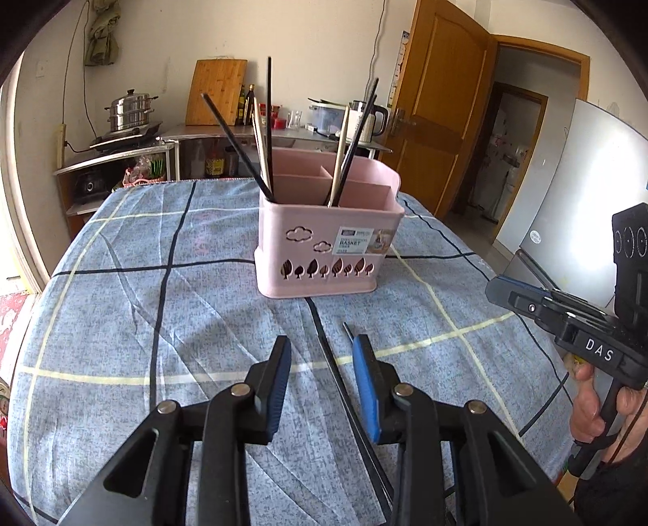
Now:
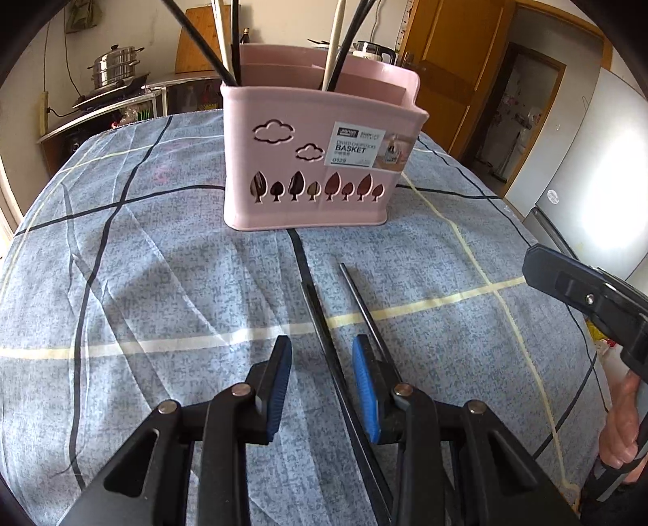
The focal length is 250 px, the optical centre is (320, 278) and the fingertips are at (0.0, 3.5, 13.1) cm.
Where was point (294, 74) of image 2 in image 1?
[310, 183]
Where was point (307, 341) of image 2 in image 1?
[323, 373]
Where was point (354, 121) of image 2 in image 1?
[352, 224]
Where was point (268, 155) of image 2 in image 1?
[294, 249]
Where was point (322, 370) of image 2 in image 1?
[334, 390]
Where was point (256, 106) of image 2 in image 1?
[288, 218]
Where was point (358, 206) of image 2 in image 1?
[355, 279]
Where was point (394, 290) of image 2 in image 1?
[380, 339]
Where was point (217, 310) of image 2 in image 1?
[263, 354]
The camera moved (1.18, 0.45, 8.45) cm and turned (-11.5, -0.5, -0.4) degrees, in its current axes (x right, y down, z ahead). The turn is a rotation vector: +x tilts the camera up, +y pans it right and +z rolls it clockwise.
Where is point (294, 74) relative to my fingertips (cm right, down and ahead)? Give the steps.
In image 1: (310, 183)
Lens distortion: too large to triangulate
Depth by eye: about 13.5 cm
Right of the camera: about -1.9 cm
Down from the camera: about -14.8 cm
Offset = (right, down, depth) - fingertips = (-1.9, -14.8, 13.5) - (0.0, 3.5, 13.1) = (-1.9, -18.3, 0.4) cm
Between the fingers? no
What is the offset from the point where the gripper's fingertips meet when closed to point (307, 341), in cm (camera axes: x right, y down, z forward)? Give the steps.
In image 1: (323, 373)
Lens distortion: too large to triangulate
Depth by eye: about 13.9 cm
Right of the camera = (x - centre x) * depth / focal length = (307 - 320) * 13.9 / 250 = -0.7 cm
Down from the camera = (y - centre y) * depth / focal length = (341 - 278) * 13.9 / 250 = 3.5 cm
Offset = (right, down, depth) - fingertips = (-0.7, 3.5, 13.9) - (0.0, 3.5, 13.1) = (-0.7, 0.0, 0.8) cm
Between the fingers? maybe
